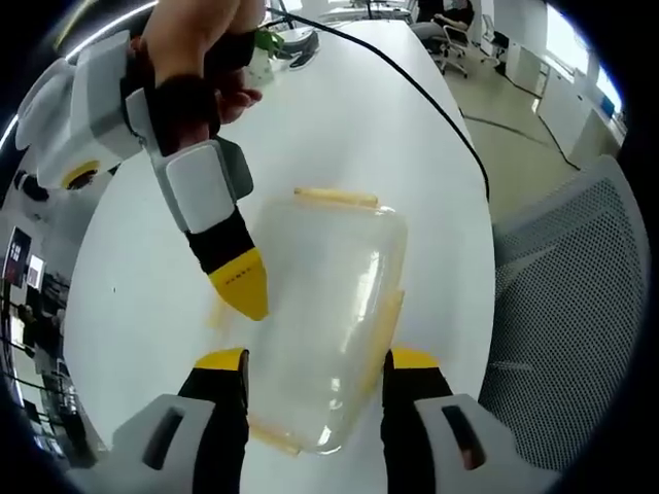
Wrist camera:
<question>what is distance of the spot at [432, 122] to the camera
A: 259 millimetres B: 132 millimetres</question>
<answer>A</answer>
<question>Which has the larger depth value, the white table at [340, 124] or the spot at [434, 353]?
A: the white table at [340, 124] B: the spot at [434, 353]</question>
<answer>A</answer>
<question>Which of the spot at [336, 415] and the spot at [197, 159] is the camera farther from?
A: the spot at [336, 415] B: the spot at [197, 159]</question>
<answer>A</answer>
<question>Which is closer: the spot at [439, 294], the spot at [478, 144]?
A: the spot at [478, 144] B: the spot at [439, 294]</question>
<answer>B</answer>
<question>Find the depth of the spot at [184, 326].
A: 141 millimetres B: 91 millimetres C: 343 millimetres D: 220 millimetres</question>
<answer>D</answer>
